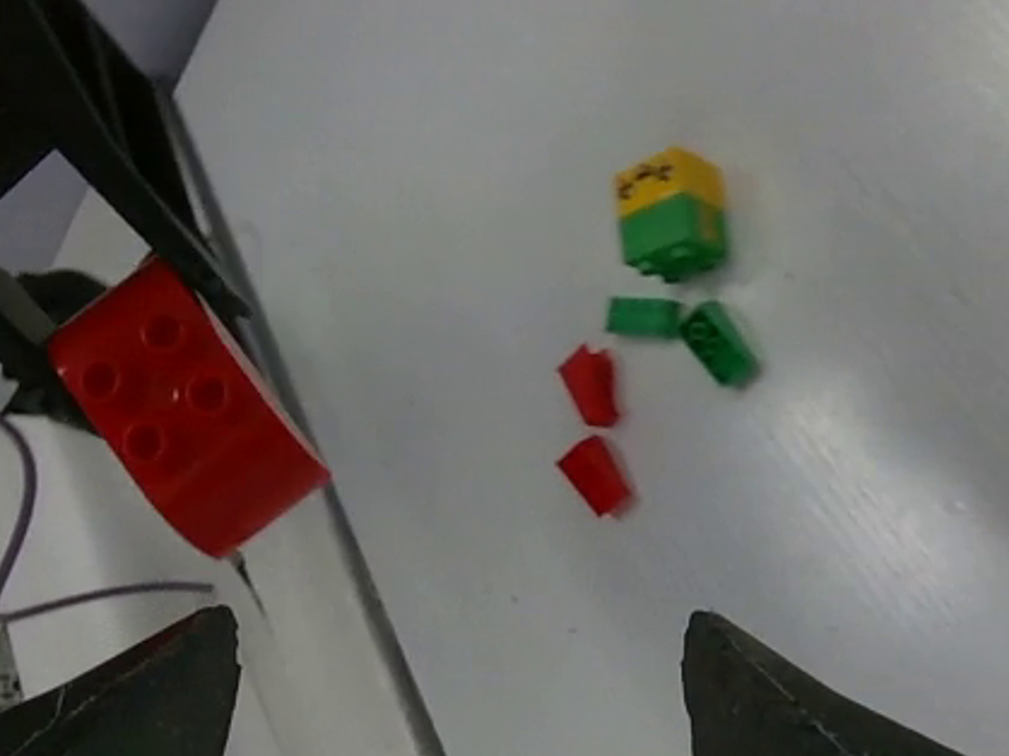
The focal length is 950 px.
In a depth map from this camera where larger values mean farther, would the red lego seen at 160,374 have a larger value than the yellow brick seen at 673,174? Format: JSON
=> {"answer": "no"}
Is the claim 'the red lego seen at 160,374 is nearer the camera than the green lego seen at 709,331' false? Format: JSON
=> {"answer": "no"}
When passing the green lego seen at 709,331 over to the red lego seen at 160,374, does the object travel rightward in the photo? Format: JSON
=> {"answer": "no"}
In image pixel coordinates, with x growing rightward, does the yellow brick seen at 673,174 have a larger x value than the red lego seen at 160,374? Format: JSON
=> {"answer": "yes"}
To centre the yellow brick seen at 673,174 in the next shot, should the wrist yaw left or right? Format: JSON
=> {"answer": "right"}
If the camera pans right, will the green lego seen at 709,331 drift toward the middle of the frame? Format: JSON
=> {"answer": "yes"}
